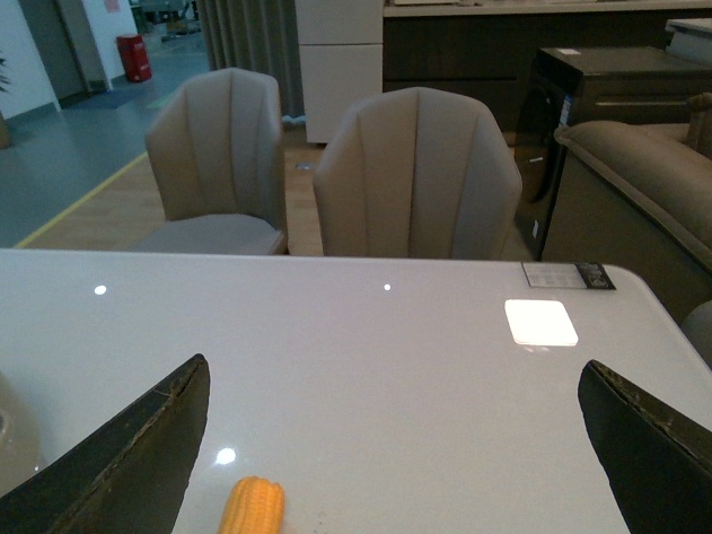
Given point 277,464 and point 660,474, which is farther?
point 277,464

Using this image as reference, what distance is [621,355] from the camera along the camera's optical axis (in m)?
0.613

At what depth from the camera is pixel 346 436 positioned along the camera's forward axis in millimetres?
501

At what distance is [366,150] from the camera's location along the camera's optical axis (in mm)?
999

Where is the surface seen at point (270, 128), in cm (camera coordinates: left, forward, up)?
(22.1, 115.9, 35.7)

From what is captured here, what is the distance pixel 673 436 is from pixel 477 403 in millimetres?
498

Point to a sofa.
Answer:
(639, 189)

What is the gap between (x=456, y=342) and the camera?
0.640 m

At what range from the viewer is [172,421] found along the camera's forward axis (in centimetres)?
8.1

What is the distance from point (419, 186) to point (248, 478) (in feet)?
2.511

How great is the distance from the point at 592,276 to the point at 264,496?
648 millimetres

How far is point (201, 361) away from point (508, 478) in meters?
0.453

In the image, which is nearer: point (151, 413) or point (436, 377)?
point (151, 413)

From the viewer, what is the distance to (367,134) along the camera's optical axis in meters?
0.994

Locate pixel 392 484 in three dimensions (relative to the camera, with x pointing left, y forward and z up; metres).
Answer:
(-0.036, 0.448, -0.220)

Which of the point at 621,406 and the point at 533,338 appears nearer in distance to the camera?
the point at 621,406

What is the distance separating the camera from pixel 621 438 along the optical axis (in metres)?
0.085

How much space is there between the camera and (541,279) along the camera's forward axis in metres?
0.770
